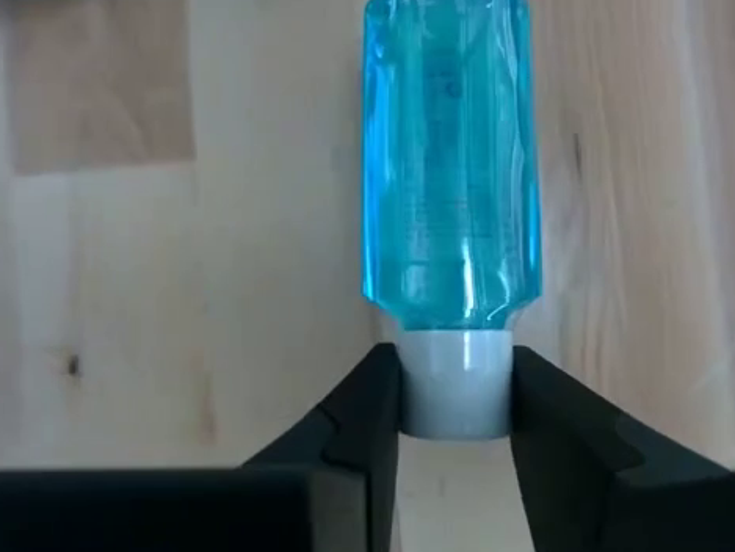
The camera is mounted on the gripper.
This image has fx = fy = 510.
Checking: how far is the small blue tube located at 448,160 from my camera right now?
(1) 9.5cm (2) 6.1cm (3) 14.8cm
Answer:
1
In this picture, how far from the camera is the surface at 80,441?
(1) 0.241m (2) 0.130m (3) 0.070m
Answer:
2
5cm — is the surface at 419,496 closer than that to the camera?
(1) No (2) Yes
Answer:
1
